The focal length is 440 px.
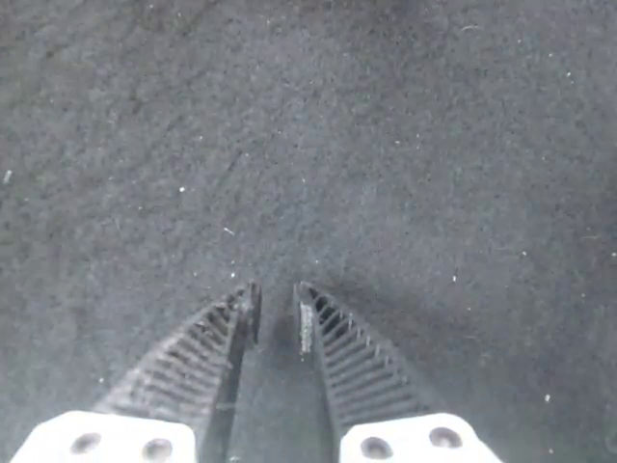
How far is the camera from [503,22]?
14.7cm

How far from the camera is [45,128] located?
0.484 ft

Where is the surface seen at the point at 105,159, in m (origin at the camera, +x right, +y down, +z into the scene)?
(-0.066, -0.023, 0.147)

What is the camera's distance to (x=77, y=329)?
5.62 inches

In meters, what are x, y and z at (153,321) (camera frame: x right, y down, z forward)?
(-0.048, 0.031, 0.143)

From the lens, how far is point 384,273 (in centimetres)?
14.2

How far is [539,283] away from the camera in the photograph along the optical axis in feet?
0.464

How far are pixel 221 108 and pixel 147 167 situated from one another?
3.1 centimetres

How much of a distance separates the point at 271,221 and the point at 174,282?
0.122 ft

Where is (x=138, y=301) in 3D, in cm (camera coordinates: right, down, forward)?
(-5.4, 2.4, 14.3)

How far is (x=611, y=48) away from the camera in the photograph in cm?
14.6

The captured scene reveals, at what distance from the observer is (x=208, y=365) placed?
0.092 m

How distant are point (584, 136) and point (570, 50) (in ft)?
0.096

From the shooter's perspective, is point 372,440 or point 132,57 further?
point 132,57

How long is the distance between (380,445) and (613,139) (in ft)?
0.429

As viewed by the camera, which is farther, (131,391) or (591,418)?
(591,418)

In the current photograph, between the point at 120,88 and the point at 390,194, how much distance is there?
98 millimetres

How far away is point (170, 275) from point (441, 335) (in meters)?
0.090

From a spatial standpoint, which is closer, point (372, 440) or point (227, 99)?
point (372, 440)

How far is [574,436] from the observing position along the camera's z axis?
13.7 cm

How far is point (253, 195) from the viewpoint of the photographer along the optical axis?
0.476ft
